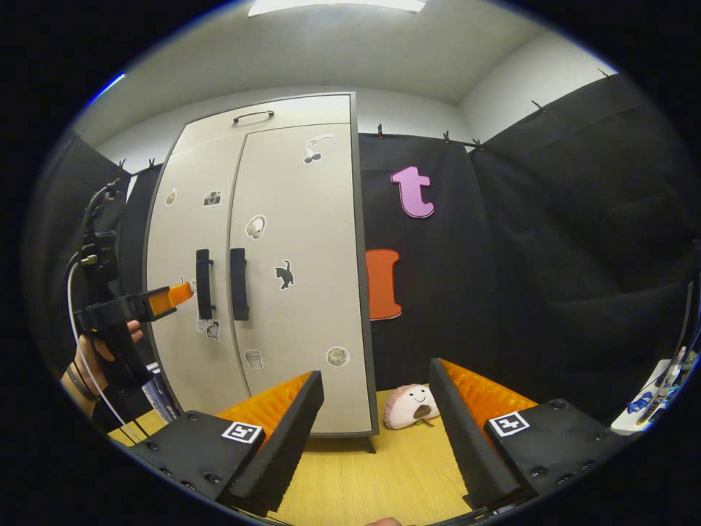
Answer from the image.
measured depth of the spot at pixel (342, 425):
0.38 meters.
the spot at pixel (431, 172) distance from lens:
1.02 meters.
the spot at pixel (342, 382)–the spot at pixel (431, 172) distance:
1.08 meters.
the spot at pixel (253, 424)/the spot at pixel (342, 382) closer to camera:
The spot at pixel (253, 424).
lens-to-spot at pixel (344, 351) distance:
0.40 meters.
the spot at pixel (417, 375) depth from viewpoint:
0.95 meters.
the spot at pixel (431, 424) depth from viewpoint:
0.63 meters.
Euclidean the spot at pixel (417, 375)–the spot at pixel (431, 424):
0.33 meters.
